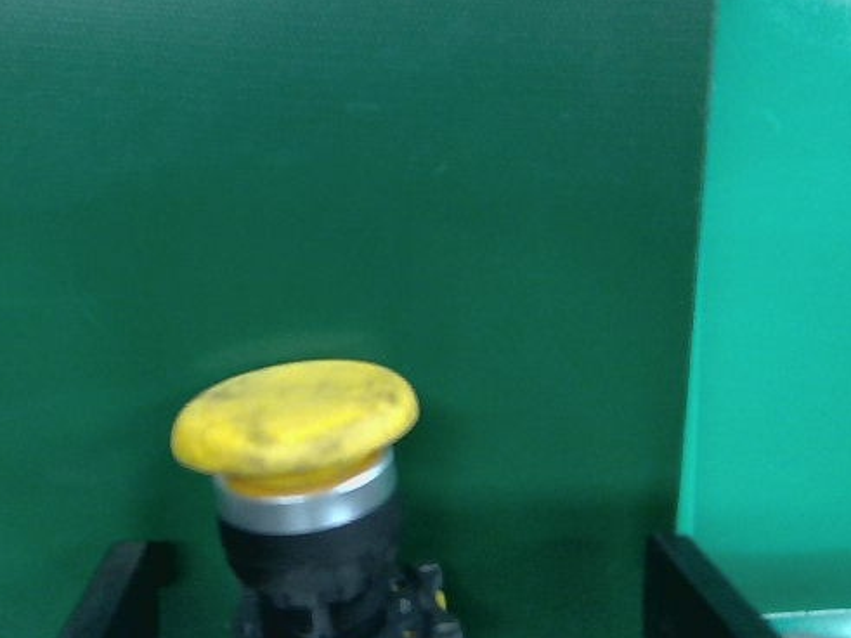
What left-right shift would put the TCP in line with the yellow button?
left by 1.8 centimetres
How much distance separates the camera from the yellow button?
12.1 centimetres
